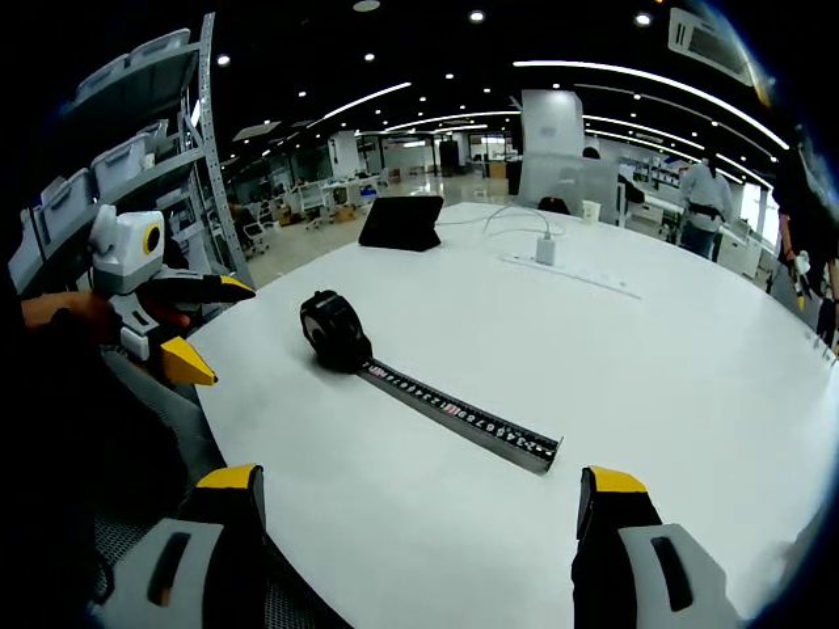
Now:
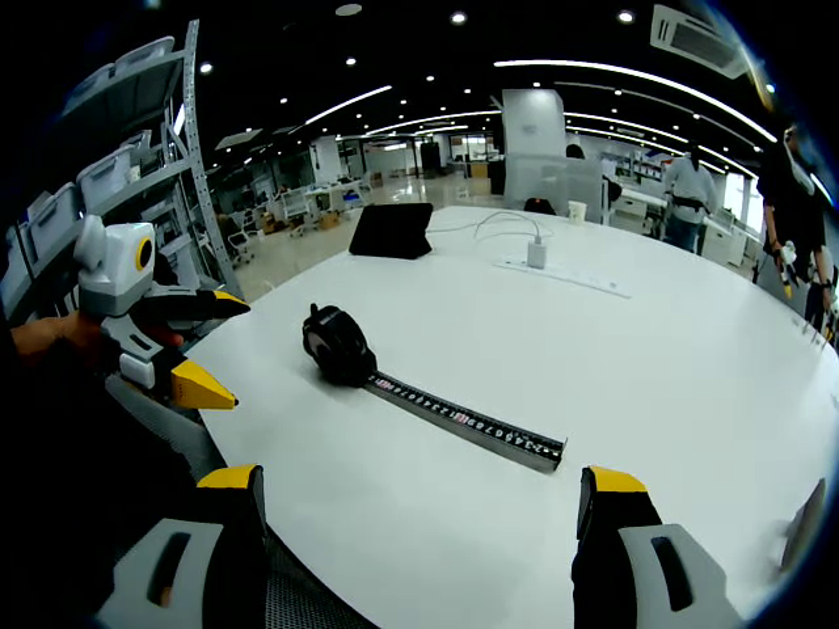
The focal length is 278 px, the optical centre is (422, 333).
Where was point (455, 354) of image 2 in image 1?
[453, 345]
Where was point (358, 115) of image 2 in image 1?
[377, 111]
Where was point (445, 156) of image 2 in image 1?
[463, 155]
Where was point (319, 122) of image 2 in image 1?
[337, 117]
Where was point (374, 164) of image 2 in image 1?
[392, 160]
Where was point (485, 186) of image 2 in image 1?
[503, 187]
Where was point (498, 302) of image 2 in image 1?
[503, 295]
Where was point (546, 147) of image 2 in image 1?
[563, 148]
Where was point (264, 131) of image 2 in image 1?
[282, 124]
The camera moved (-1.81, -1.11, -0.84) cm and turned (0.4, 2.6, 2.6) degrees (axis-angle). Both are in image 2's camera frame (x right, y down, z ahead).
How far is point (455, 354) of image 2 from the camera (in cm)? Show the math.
In image 1: (453, 345)
Lens distortion: small
Corrected for the turn = (453, 345) rotated by (-0.4, -2.6, -2.6) degrees = (441, 346)
Shift in x = 441 − 455 = -14 px
Pixels from centre = 441 − 422 = 19 px
Depth = (focal length × move right − pixels from centre × move ahead) ÷ shift = (278 × (-1.81) − 19 × (-0.84)) ÷ (-14) = (-503.18 − (-15.96)) ÷ (-14) = -487.22 ÷ (-14) = 34.8 cm
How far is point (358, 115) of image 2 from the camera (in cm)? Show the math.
In image 1: (377, 111)
Lens distortion: too large to triangulate
Depth by eye ≈ 424.6 cm
